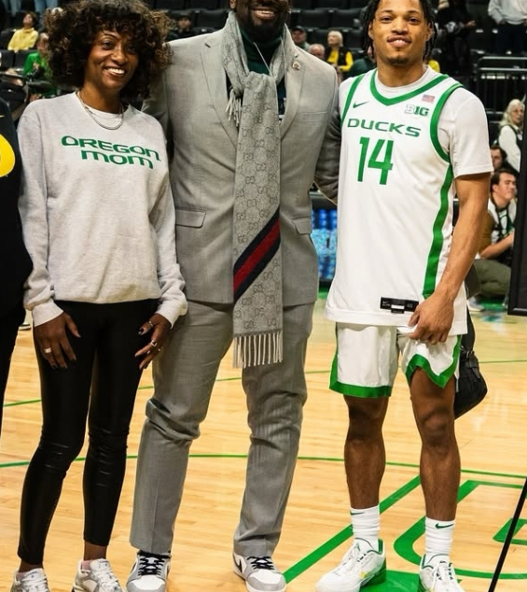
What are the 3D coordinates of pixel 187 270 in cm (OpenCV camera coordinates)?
(-20, -7, 345)

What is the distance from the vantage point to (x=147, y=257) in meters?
3.24

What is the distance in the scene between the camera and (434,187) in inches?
131

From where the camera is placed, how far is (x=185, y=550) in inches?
157

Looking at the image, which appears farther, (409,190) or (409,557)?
(409,557)

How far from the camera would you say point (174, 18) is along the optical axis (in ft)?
43.1

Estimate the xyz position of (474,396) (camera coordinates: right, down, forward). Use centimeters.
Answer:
(59, 28, 358)

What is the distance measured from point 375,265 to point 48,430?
95 cm

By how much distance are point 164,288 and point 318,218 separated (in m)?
5.99

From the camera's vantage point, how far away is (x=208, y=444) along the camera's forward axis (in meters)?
5.27

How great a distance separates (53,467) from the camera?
3.29m

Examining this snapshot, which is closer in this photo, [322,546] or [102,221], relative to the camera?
[102,221]

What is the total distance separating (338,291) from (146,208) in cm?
57

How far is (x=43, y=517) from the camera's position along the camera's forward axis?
132 inches

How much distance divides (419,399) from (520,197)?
2.01 feet

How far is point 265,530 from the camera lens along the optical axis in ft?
12.0

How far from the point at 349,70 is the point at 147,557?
7.80 metres

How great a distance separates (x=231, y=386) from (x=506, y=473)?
198 cm

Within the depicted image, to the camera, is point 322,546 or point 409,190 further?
point 322,546

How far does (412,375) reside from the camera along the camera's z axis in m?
3.38

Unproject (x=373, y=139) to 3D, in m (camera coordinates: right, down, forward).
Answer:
(0.29, -0.41, 3.35)
